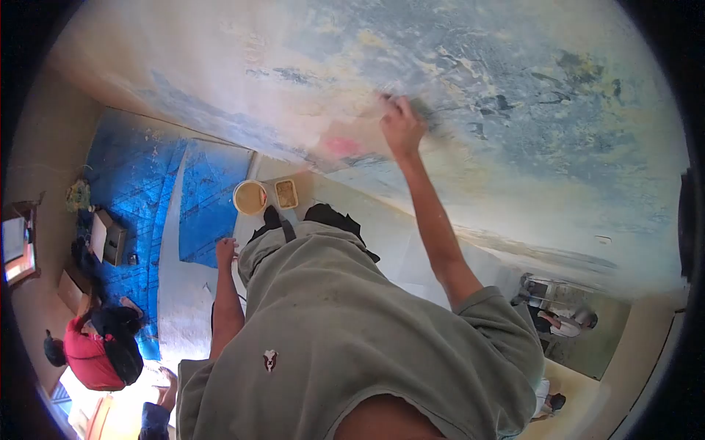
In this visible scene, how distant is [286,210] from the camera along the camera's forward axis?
4.423 feet

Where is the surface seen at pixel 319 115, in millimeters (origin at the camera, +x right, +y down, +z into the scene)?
(-84, -308, 577)

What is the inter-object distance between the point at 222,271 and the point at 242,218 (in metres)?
0.834

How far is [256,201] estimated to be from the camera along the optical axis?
4.003 ft

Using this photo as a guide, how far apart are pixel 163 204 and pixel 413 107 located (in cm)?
144.4

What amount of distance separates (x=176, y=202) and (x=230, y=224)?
0.395 m

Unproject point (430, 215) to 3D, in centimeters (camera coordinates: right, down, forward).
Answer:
(15.6, -1.9, 41.9)

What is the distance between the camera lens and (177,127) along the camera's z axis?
3.273ft

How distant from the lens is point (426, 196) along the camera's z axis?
0.418m

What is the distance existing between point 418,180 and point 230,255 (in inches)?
20.42

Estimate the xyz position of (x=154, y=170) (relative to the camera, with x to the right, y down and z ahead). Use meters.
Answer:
(-1.201, -0.335, 0.975)

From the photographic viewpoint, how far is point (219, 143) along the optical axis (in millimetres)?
1112

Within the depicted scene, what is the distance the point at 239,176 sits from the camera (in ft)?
3.954

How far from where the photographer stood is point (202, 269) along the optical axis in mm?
1232

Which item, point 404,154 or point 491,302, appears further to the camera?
point 404,154

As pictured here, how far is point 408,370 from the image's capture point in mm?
164

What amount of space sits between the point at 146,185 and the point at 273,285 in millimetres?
1374

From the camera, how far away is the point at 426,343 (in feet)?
0.634

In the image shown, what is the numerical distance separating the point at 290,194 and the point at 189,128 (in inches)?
30.48
